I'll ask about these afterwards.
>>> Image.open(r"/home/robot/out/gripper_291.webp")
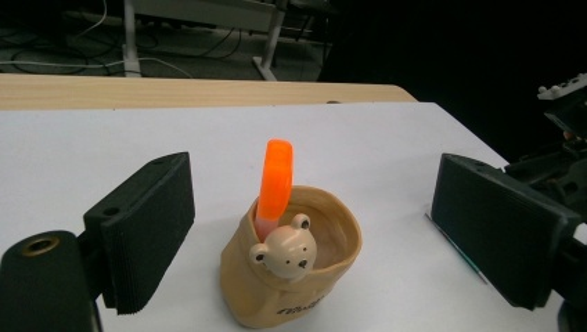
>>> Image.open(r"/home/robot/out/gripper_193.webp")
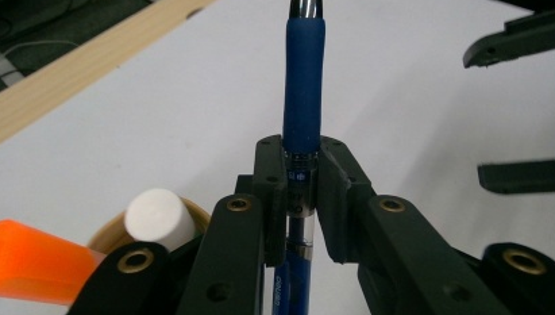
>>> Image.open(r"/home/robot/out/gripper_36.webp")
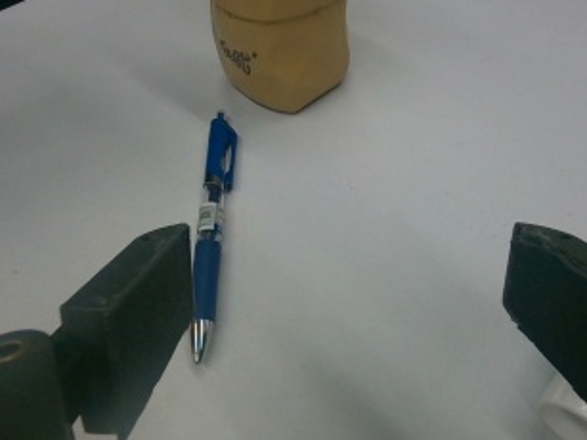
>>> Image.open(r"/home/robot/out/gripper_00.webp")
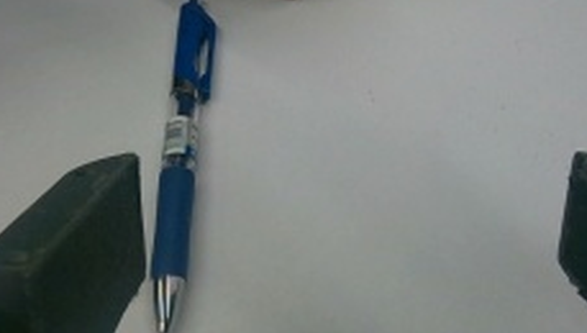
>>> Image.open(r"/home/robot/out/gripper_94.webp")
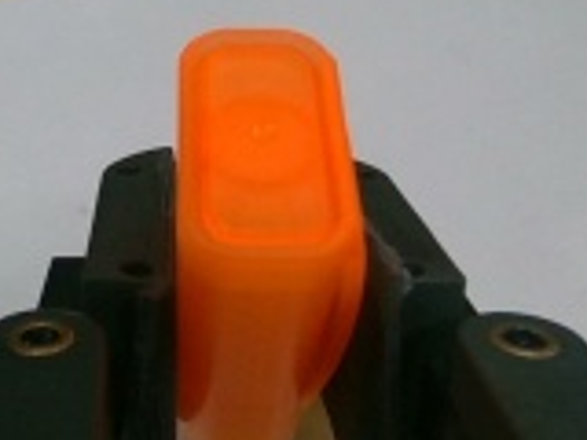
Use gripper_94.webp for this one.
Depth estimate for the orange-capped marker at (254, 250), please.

About 80mm

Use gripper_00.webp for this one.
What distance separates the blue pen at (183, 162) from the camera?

About 188mm

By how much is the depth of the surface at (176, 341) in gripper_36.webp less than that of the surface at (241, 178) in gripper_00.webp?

105mm

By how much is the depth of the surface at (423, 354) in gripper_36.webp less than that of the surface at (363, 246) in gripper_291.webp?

142mm

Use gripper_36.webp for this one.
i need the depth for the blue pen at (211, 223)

About 195mm

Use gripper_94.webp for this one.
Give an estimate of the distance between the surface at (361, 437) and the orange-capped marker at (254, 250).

About 27mm

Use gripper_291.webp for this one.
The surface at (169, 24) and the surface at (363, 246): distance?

About 1981mm

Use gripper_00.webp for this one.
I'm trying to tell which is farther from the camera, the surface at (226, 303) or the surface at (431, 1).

The surface at (431, 1)

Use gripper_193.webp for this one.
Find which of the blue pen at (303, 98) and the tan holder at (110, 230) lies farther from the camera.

The tan holder

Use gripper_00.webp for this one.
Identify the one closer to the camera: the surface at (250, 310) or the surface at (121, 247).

The surface at (121, 247)

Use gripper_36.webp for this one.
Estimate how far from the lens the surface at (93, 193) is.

About 230mm

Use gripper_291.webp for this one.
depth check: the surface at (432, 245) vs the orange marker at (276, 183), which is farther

The surface at (432, 245)

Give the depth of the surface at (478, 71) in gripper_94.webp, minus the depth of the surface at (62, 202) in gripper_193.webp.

128mm

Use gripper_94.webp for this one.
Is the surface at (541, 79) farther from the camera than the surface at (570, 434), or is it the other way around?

The surface at (541, 79)

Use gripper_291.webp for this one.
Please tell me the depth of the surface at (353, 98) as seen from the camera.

About 565mm

